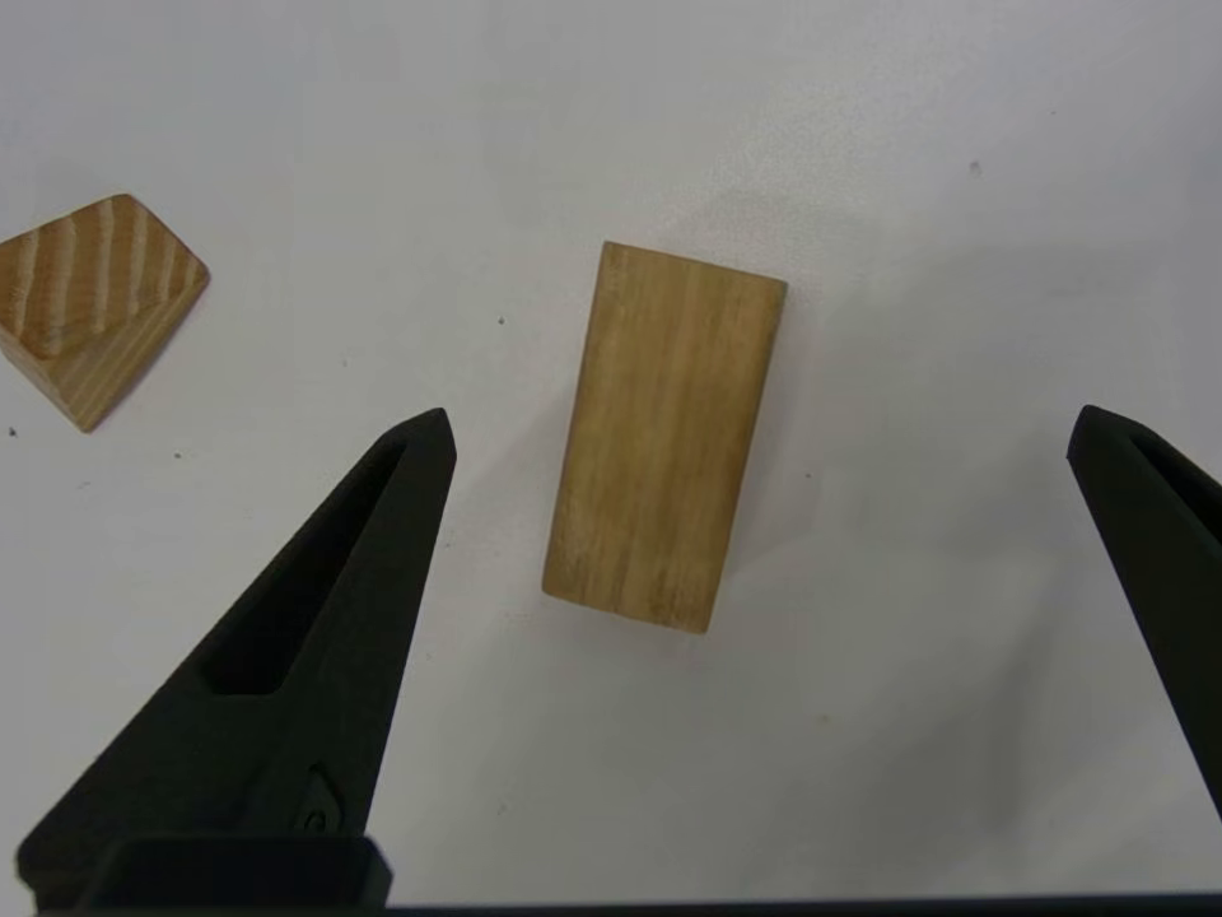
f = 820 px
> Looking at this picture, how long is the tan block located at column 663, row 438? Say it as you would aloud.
six centimetres
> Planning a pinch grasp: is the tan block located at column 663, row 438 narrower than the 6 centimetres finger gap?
yes
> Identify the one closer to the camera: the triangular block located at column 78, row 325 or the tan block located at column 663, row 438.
the tan block
